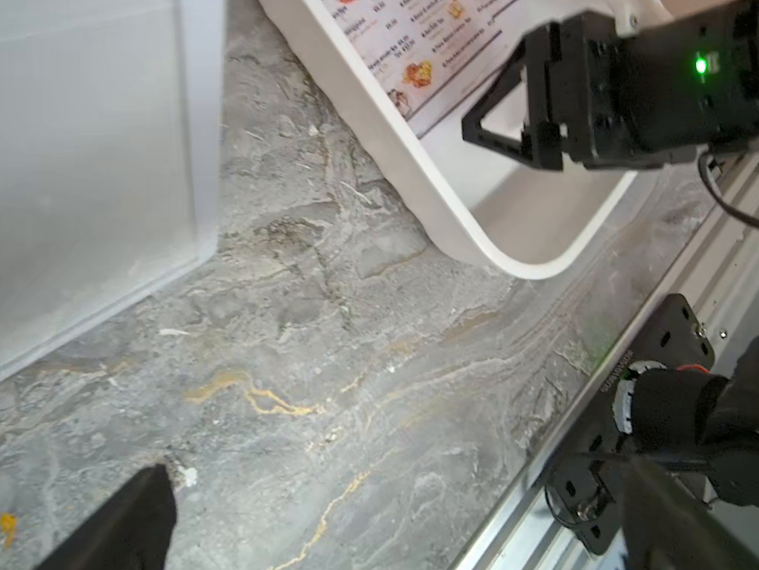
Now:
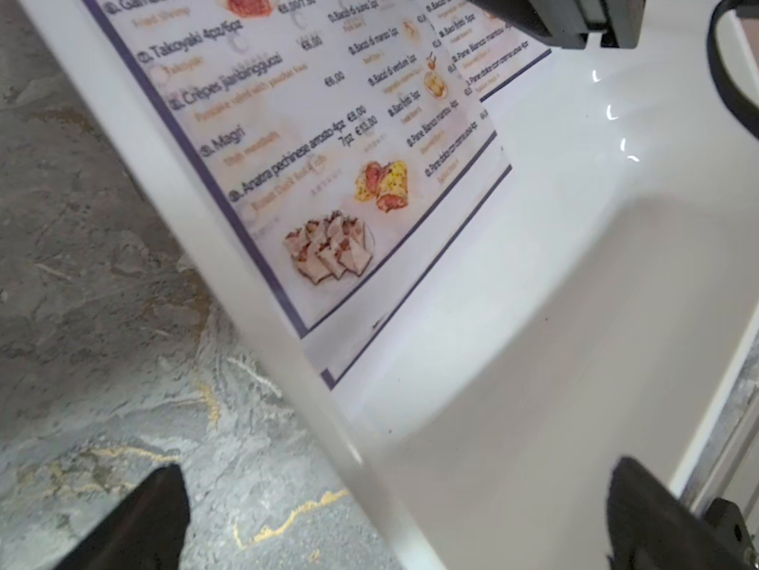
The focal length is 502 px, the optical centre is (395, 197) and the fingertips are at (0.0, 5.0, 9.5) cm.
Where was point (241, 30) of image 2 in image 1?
[346, 10]
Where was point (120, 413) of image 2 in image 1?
[293, 206]
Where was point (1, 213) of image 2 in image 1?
[227, 106]
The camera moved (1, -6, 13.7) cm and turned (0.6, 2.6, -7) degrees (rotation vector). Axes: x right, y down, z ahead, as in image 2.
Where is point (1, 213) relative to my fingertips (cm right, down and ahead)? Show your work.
In image 1: (227, 106)
Lens distortion: small
Without the rotation = (227, 106) rotated by (-0.6, -2.6, 7) degrees = (214, 89)
Disparity in x = 214 - 1 = 213 px
Pixels from centre = 214 - 395 = -181 px
Depth = (focal length × move right - pixels from centre × move ahead) / disparity = (502 × 1 - (-181) × 13.7) / 213 = (502 - (-2479.7)) / 213 = 2981.7 / 213 = 14.0 cm
Right of the camera = (x - centre x) × depth / focal length = (1 - 395) × 14.0 / 502 = -11.0 cm
Down from the camera = (y - centre y) × depth / focal length = (213 - 197) × 14.0 / 502 = 0.4 cm
From the fingertips = (right, down, depth) - fingertips = (-11.0, 0.4, 14.0) - (0.0, 5.0, 9.5) = (-11.0, -4.6, 4.5) cm
If I closed now, would that point be between the fingertips? no
